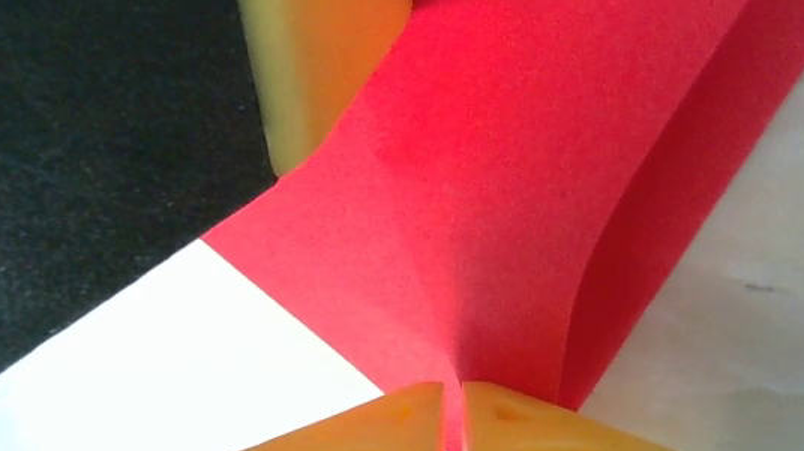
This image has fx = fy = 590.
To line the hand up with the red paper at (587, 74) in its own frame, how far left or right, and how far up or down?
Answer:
Right 0.7 inches and up 2.0 inches.
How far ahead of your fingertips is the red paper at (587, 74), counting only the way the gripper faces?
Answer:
0.3 inches.
